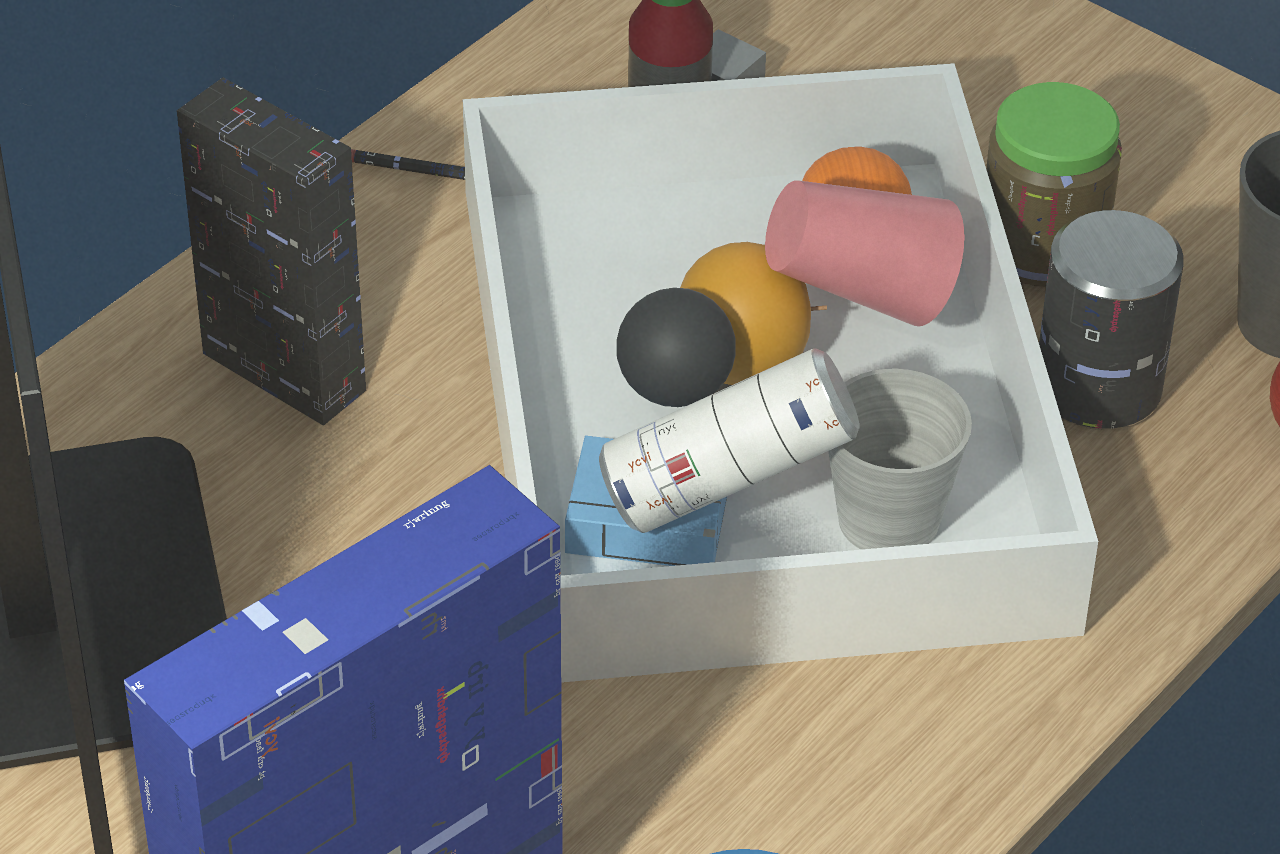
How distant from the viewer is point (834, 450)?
187.2 cm

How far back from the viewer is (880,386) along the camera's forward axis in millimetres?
1913

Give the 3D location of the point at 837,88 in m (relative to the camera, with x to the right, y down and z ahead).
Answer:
(0.120, -0.205, 2.100)

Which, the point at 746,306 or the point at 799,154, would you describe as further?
the point at 799,154

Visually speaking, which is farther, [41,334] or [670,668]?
[41,334]

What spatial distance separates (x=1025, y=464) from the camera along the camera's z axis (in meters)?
1.96

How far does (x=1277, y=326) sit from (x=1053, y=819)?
0.37 m

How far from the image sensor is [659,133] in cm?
210.7

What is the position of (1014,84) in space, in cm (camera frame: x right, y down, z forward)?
(23.9, -21.9, 221.3)

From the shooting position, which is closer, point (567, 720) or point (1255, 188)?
point (567, 720)

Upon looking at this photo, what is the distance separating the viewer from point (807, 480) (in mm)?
1959

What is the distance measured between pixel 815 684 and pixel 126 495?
401 mm

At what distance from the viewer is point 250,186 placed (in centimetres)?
189.4

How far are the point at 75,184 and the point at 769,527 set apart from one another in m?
1.72

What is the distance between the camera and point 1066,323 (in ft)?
6.39

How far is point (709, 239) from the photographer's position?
210.2 centimetres

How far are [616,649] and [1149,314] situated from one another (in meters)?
0.36
